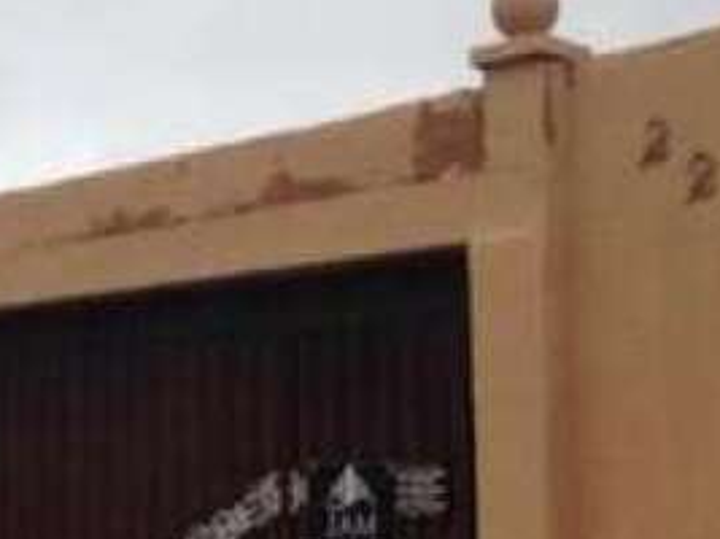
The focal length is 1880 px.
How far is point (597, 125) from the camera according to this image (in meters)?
5.41

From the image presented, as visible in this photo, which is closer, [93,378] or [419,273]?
[419,273]

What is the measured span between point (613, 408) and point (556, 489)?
0.27 m

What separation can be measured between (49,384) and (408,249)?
2.16m

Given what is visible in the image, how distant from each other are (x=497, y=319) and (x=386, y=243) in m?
0.57

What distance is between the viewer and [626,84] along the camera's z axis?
536cm

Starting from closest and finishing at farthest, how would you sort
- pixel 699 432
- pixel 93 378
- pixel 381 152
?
1. pixel 699 432
2. pixel 381 152
3. pixel 93 378

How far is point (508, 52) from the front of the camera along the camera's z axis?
551 cm

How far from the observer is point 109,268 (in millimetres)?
6856

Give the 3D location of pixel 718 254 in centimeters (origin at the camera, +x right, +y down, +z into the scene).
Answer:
(95, -4, 507)

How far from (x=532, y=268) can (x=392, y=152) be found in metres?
0.78

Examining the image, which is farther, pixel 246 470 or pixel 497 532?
pixel 246 470

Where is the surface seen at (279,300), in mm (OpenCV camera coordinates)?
(-278, 107, 6457)

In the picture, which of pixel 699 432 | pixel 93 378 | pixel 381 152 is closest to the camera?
pixel 699 432

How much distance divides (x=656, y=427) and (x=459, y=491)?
872 mm

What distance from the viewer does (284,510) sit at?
20.8 ft

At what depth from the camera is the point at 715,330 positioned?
5.05 m

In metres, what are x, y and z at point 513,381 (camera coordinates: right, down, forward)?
(0.44, 0.32, 5.36)

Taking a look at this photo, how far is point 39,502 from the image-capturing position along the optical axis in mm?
7379

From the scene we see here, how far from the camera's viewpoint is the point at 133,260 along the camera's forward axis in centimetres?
675

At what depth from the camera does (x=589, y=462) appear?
5294 millimetres

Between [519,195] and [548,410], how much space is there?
2.11 ft

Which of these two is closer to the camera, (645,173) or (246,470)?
(645,173)
